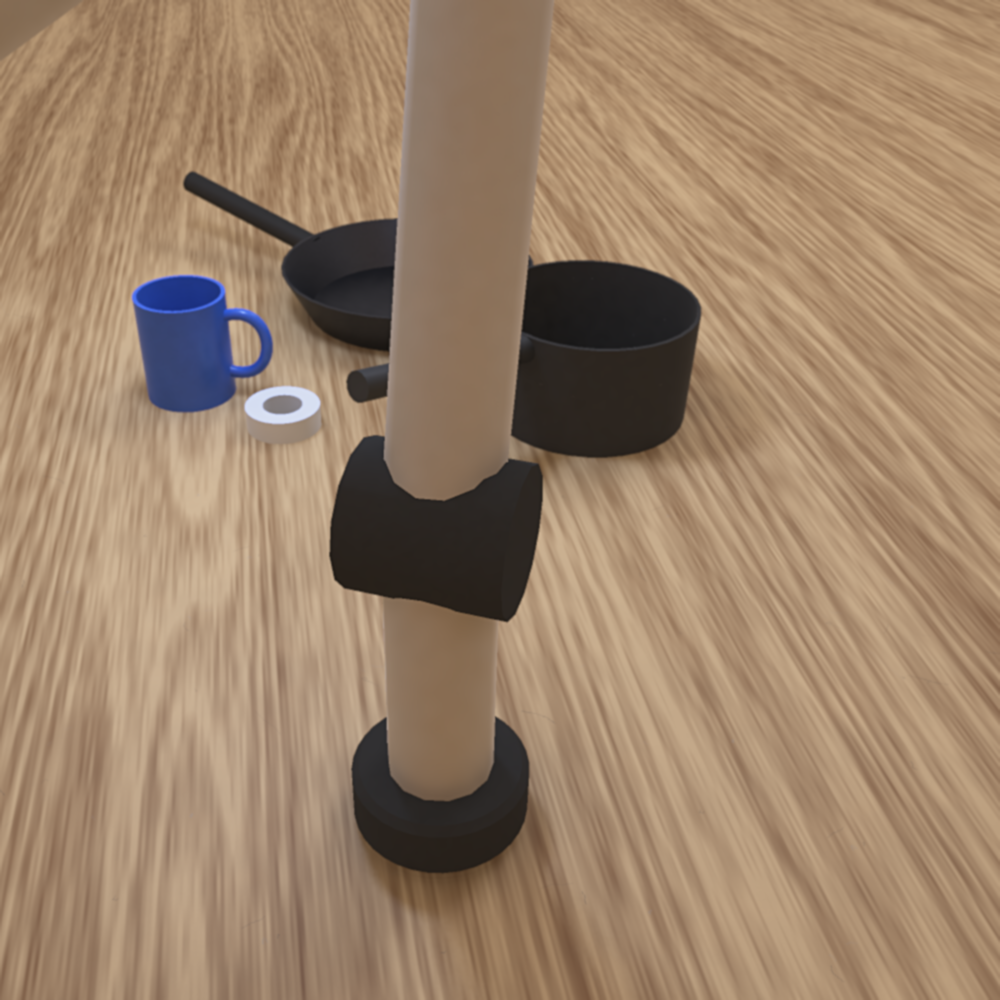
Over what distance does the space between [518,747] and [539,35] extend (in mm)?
349

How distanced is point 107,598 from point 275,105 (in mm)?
1122

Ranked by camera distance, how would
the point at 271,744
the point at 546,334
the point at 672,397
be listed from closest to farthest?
the point at 271,744
the point at 672,397
the point at 546,334

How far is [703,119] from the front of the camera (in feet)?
5.462

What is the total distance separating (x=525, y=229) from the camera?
44.8 centimetres

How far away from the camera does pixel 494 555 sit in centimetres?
46.4

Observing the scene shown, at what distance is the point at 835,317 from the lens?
112.3 centimetres

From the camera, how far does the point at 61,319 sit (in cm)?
107.2

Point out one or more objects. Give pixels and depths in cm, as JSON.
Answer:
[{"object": "pot", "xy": [590, 382], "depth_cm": 85.9}]

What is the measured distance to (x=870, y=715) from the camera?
0.674 meters

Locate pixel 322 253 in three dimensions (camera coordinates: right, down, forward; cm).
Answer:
(-17.8, -24.7, 114.5)

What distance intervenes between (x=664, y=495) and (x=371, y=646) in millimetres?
268

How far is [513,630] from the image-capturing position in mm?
727

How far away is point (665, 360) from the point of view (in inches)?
34.10

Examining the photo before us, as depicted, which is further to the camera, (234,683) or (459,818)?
(234,683)

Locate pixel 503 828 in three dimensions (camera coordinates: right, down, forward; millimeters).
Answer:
(2, 164, 571)

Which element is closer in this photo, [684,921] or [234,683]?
[684,921]

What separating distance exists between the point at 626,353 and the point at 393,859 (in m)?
0.424
